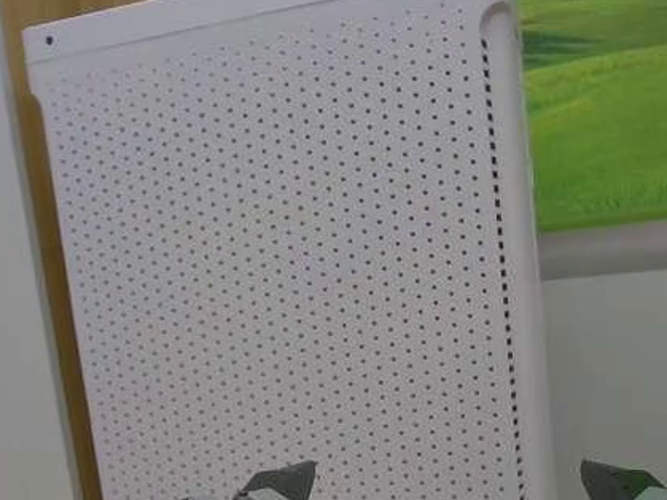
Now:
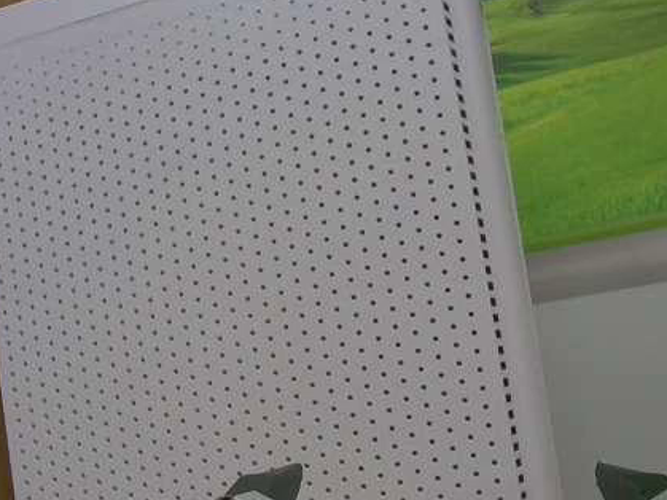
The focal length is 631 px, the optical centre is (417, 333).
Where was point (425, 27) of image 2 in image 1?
[465, 78]
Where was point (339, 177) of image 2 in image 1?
[381, 208]
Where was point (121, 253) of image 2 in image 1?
[187, 256]
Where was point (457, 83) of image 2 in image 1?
[490, 129]
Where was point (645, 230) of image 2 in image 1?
[655, 219]
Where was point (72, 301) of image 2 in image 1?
[143, 294]
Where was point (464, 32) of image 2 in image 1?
[500, 82]
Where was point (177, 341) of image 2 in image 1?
[236, 337]
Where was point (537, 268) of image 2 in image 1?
[551, 247]
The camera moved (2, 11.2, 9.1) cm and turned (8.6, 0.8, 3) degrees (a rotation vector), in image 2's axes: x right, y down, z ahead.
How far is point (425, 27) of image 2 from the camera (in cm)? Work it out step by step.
In image 1: (465, 78)
Lens distortion: small
With the camera's turn undone = (465, 78) rotated by (-8.6, -0.8, -3) degrees = (444, 181)
Disparity in y = 181 - 27 = 154 px
Pixels from centre = 181 - 333 = -152 px
Depth = (focal length · move down - pixels from centre · move ahead) / disparity = (631 · 11.2 - (-152) · 9.1) / 154 = (7067.2 - (-1383.2)) / 154 = 8450.4 / 154 = 54.9 cm
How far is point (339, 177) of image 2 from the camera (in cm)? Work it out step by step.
In image 1: (381, 208)
Lens distortion: small
With the camera's turn undone = (381, 208) rotated by (-8.6, -0.8, -3) degrees = (369, 306)
Disparity in y = 306 - 177 = 129 px
Pixels from centre = 306 - 333 = -27 px
Depth = (focal length · move down - pixels from centre · move ahead) / disparity = (631 · 11.2 - (-27) · 9.1) / 129 = (7067.2 - (-245.7)) / 129 = 7312.9 / 129 = 56.7 cm
